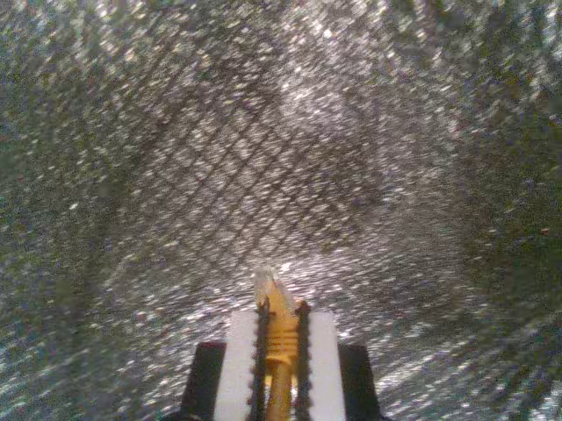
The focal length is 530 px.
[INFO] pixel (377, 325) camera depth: 26 centimetres.
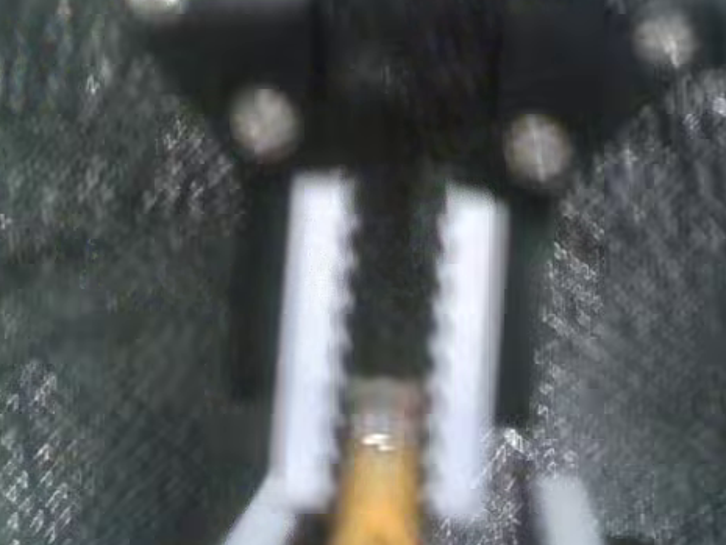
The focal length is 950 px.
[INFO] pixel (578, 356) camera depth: 44 centimetres.
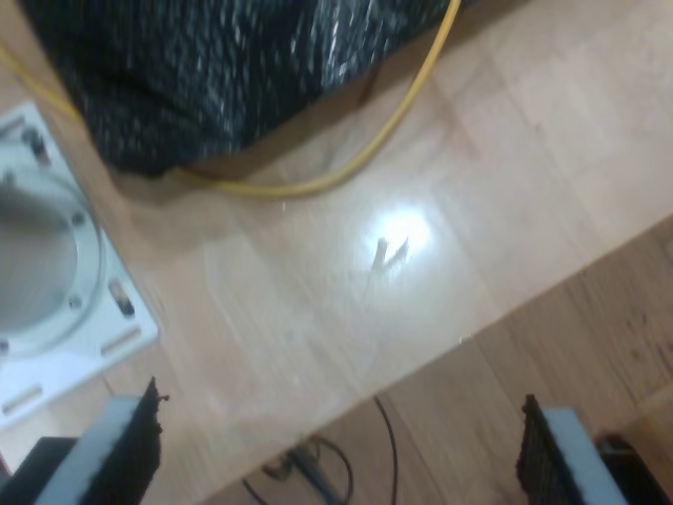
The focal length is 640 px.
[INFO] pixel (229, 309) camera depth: 45 centimetres.
